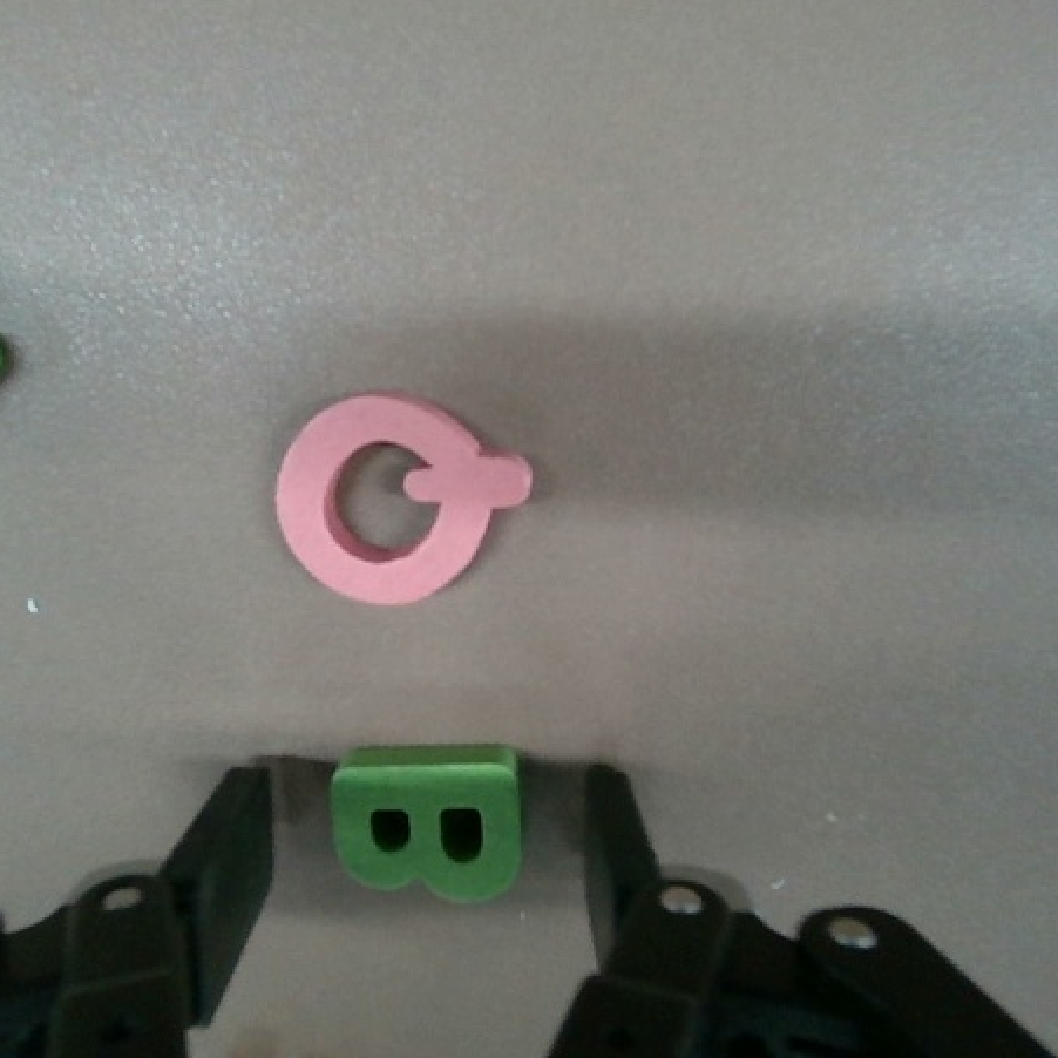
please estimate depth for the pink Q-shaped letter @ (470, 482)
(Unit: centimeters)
13.8 centimeters

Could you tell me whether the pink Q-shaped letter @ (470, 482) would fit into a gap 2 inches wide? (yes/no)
Yes

